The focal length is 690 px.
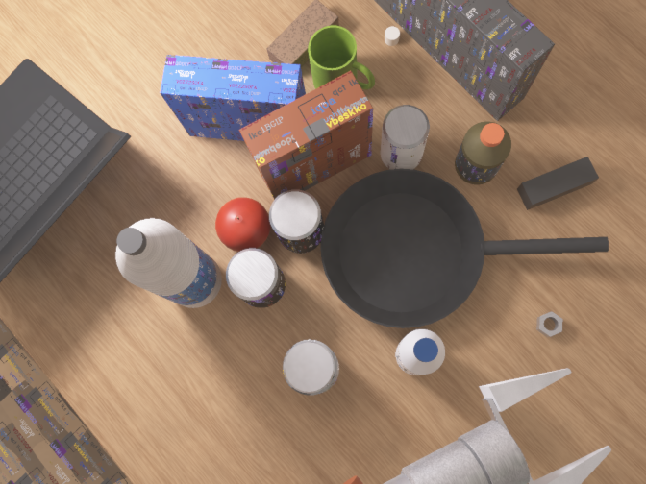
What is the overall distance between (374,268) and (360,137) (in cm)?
20.3

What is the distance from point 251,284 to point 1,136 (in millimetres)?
524

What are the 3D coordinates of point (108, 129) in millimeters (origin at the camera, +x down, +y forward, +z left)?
(-186, 1127, 353)

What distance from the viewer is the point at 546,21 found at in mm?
1135

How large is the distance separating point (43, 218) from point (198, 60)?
0.315 metres

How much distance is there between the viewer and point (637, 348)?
102.6 centimetres

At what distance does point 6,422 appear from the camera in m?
1.863

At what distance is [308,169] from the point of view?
39.81 inches

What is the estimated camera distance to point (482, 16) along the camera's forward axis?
947 millimetres

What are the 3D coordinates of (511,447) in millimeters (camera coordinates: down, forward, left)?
(203, 693, -186)

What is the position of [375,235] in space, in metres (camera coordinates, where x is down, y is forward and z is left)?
(-0.010, 1.076, -0.081)

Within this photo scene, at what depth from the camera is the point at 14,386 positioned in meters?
1.881

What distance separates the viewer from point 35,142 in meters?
1.129

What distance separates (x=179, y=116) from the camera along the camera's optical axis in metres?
1.044

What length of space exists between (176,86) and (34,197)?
336 millimetres

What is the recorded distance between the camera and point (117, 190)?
3.668 ft
